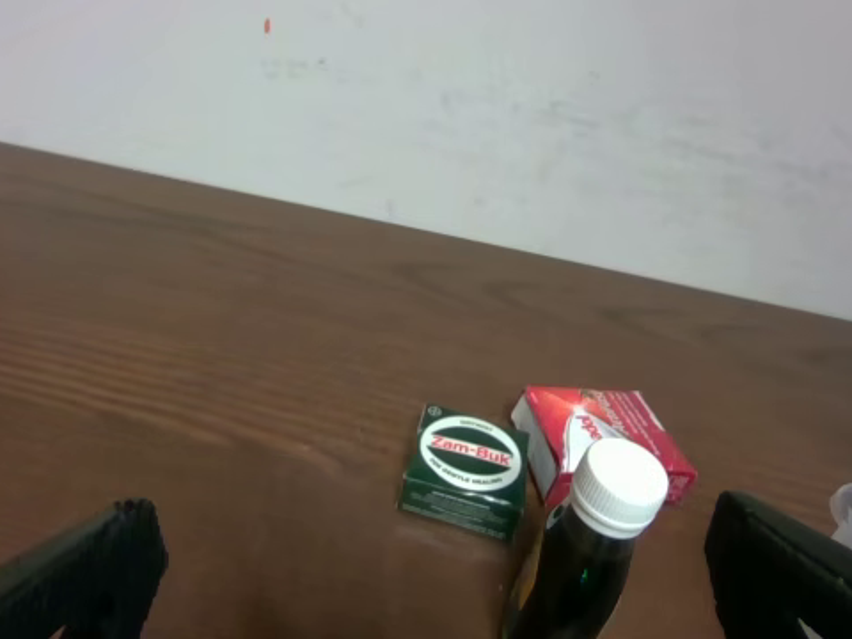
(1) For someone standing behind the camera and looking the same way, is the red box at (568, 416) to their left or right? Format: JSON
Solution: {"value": "right"}
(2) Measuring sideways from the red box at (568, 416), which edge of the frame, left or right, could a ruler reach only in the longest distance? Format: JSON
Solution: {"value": "left"}
